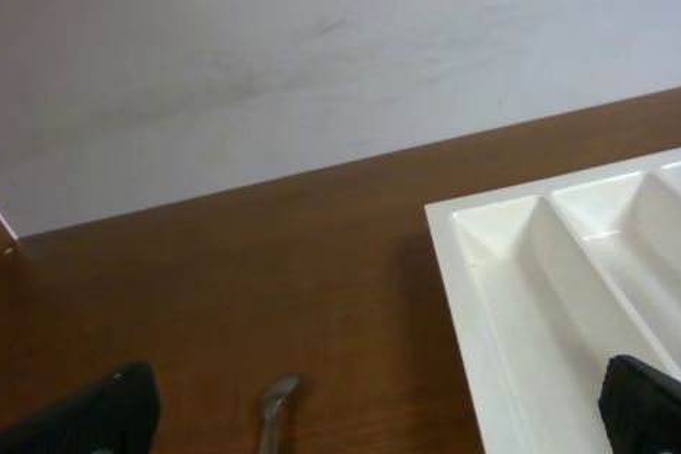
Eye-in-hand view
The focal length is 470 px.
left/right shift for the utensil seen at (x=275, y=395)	3 inches to the left
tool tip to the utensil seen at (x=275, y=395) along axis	6 inches
